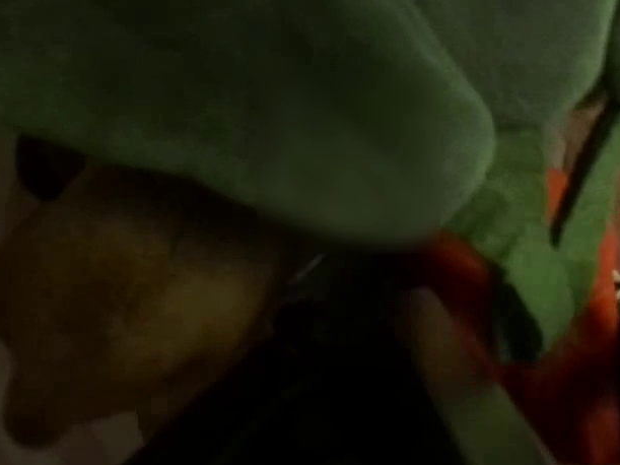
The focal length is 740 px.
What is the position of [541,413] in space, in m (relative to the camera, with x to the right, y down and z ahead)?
(0.034, 0.027, 0.110)

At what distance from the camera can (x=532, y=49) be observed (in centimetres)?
10.0

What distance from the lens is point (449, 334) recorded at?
0.109m

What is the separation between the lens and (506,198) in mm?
104

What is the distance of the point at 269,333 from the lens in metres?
0.126

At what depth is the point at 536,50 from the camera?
0.100 m

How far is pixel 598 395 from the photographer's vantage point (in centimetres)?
11.3

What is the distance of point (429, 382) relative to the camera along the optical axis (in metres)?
0.101

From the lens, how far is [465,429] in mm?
91

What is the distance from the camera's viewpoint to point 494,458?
8.6cm
